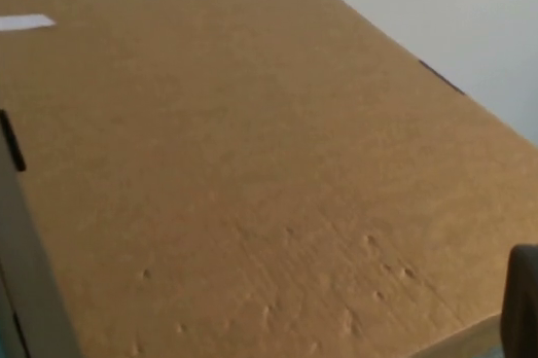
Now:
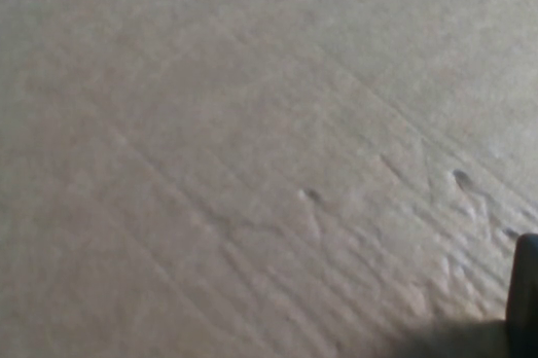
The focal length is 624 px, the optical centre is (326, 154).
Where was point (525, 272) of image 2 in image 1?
on the gripper
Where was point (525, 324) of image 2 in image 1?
on the gripper
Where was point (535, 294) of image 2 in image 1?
on the gripper
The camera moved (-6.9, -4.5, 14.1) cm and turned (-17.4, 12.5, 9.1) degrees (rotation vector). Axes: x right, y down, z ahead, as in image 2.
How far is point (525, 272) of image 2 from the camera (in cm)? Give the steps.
In image 1: it moves with the camera, so can't triangulate
Estimated depth ≈ 10.5 cm
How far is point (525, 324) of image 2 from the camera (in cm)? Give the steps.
In image 1: it moves with the camera, so can't triangulate
Estimated depth ≈ 10.1 cm
